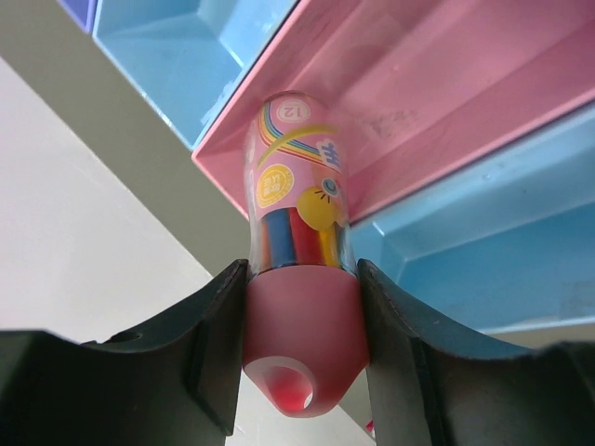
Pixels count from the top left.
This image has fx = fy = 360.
depth of the spot at (x=478, y=195)
A: 14.0 inches
B: 7.7 inches
B: 7.7 inches
Could you estimate how far the spot at (x=75, y=360) is from the camera?
A: 1.7 inches
B: 0.8 inches
A: 1.7 inches
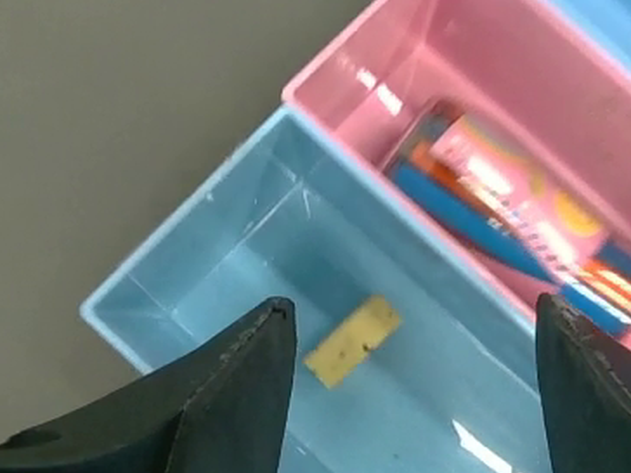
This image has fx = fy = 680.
depth of the spot at (x=318, y=265)
A: 5.9 inches
B: 9.5 inches
B: 9.5 inches
Could you estimate how far the spot at (x=231, y=97) is from the camera?
A: 10.2 inches
B: 18.8 inches
C: 34.6 inches
D: 5.5 inches
A: 10.2 inches
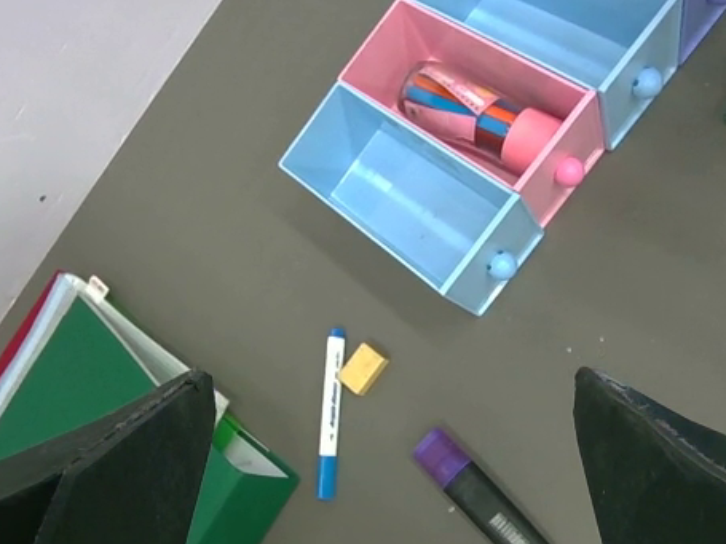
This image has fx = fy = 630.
depth of the spot at (x=624, y=29)
A: 8.9 inches
B: 16.7 inches
B: 16.7 inches
Could you estimate how far the spot at (x=699, y=195) is from the camera?
A: 3.6 inches
B: 7.5 inches
C: 15.5 inches
C: 15.5 inches
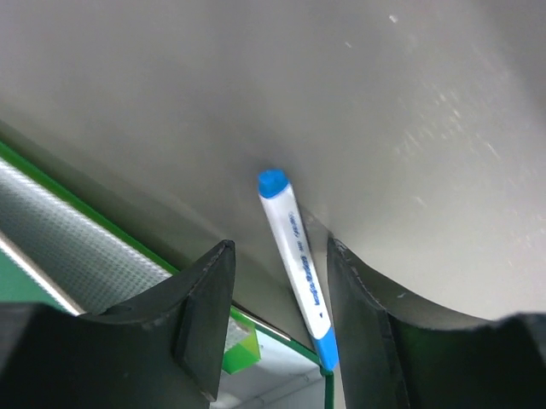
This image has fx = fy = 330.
depth of the spot at (x=393, y=252)
A: 5.8 inches
B: 2.6 inches
A: 5.8 inches
Could you estimate how far the spot at (x=247, y=339) is from the camera?
A: 6.2 inches
B: 16.0 inches
C: 9.9 inches
A: 6.2 inches
